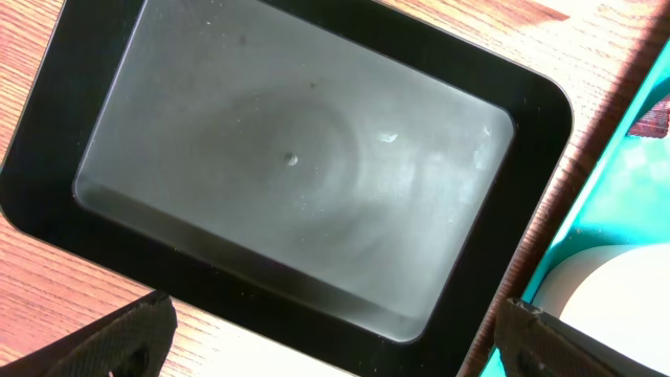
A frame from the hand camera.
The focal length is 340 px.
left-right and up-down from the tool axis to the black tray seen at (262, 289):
Left: 48 mm and down: 86 mm
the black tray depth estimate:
225 mm
